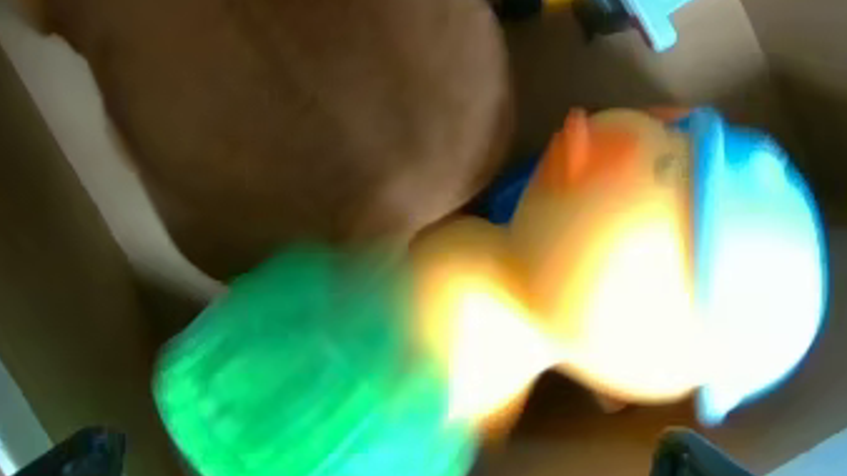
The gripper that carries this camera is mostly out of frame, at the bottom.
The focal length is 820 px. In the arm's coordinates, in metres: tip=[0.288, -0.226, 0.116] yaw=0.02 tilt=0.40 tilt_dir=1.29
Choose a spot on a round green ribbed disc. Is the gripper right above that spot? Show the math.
Round green ribbed disc: at (327, 449)
Where the gripper would land: (340, 379)
Offset right in the image ≈ -0.002 m
Offset up in the image ≈ -0.011 m
Image right, in the arm's axes = (cos(yaw), sin(yaw)) = (cos(0.02), sin(0.02)) = (1.000, 0.020)
Image up, in the arm's axes = (-sin(yaw), cos(yaw)) = (-0.020, 1.000)
Move = offset right × image right + offset up × image up = -0.002 × (1.000, 0.020) + (-0.011) × (-0.020, 1.000) = (-0.002, -0.011) m
Goal = tip + move = (0.288, -0.226) + (-0.002, -0.011) = (0.286, -0.237) m
Distance to move = √((-0.002)² + (-0.011)²) = 0.011 m
Lined up (within 0.02 m)? 0.011 < 0.02, so yes
